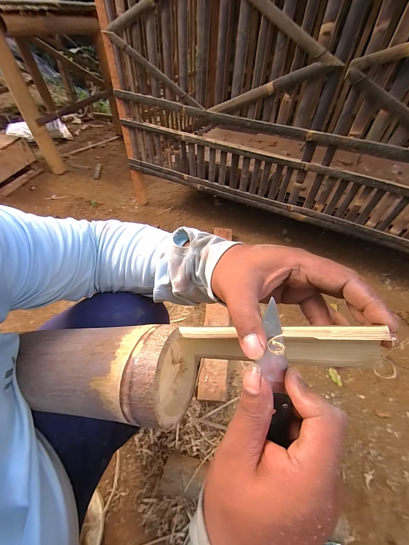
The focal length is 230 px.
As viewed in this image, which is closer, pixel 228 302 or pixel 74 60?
pixel 228 302

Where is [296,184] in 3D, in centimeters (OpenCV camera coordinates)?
(33.0, -31.5, 81.0)

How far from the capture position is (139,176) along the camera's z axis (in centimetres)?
112.8

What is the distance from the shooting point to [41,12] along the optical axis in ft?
3.596

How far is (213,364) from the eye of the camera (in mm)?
702

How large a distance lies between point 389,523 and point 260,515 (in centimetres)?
75.2

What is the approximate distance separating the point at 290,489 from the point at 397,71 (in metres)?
0.825

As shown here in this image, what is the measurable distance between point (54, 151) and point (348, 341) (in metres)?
1.711

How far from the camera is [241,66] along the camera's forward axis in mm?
669

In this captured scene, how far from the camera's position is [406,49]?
1.642 ft

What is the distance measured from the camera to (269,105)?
27.35 inches

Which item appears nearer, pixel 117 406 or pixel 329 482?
pixel 329 482

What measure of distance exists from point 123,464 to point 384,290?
112.9cm

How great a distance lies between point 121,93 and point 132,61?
0.428ft

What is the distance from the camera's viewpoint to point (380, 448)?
617mm

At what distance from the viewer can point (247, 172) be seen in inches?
34.46

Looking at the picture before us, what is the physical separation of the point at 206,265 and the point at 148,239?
0.096 metres

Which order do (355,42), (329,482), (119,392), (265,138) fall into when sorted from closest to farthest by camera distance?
(329,482), (119,392), (355,42), (265,138)

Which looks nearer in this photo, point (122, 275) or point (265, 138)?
point (122, 275)

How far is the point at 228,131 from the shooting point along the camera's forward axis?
143.5cm

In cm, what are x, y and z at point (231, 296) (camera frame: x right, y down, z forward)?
(2.1, 1.9, 18.0)

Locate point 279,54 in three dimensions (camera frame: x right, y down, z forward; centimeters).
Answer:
(20.0, -58.2, 60.4)

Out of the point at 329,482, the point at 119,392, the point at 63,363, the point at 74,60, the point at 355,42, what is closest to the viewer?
the point at 329,482
